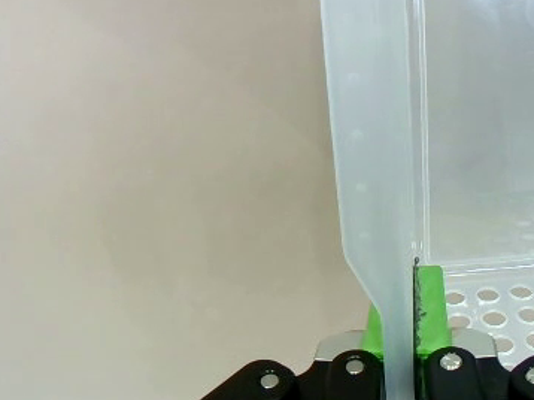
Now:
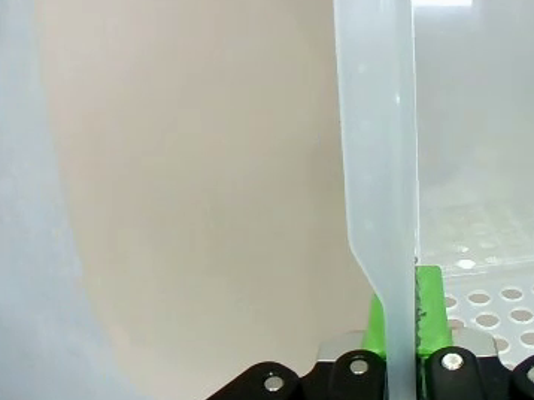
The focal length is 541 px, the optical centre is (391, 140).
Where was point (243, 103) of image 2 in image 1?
out of view
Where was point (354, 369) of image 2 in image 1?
on the gripper
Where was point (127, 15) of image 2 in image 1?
out of view
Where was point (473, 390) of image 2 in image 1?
on the gripper
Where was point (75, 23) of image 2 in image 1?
out of view
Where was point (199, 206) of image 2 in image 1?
out of view
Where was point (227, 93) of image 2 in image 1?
out of view
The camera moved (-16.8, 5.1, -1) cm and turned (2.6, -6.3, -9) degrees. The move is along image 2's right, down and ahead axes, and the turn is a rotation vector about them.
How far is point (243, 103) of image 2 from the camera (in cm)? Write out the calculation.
In image 1: out of view, so can't triangulate
Estimated depth ≈ 27.2 cm
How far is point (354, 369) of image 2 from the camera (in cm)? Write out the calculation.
In image 1: it moves with the camera, so can't triangulate
Estimated depth ≈ 10.2 cm
